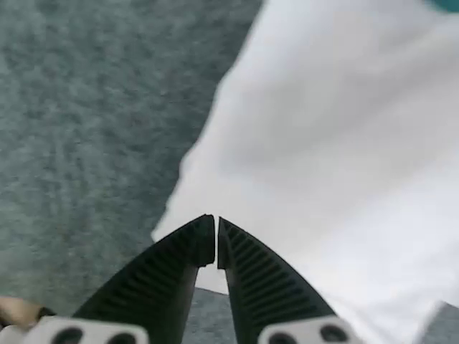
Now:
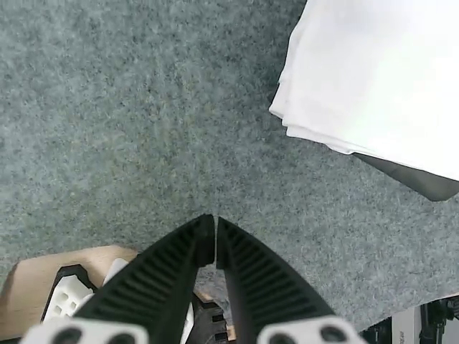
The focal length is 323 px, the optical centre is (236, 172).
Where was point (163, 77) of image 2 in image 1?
[61, 157]
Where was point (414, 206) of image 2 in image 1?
hidden
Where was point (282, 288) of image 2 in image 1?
on the gripper
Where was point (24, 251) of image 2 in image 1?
out of view
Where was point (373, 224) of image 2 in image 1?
hidden
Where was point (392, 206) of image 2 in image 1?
hidden
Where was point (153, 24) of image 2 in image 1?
[51, 103]
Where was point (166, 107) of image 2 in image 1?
[63, 187]
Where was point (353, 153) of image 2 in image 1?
hidden
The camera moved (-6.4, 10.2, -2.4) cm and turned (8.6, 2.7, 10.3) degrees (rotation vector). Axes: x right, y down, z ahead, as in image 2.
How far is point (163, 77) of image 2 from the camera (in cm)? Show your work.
In image 1: (61, 157)
Lens distortion: small
With the camera's turn undone = (61, 157) rotated by (-8.6, -2.7, -10.3) degrees = (43, 240)
Parallax in y = 240 - 77 = 163 px
Pixels from centre = 240 - 172 = 68 px
Depth = (focal length * move down - pixels from centre * move ahead) / parallax = (323 * 10.2 - 68 * (-2.4)) / 163 = (3294.6 - (-163.2)) / 163 = 3457.8 / 163 = 21.2 cm
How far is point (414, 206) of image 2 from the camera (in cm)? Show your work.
In image 1: hidden, so can't triangulate
Estimated depth ≈ 25.9 cm
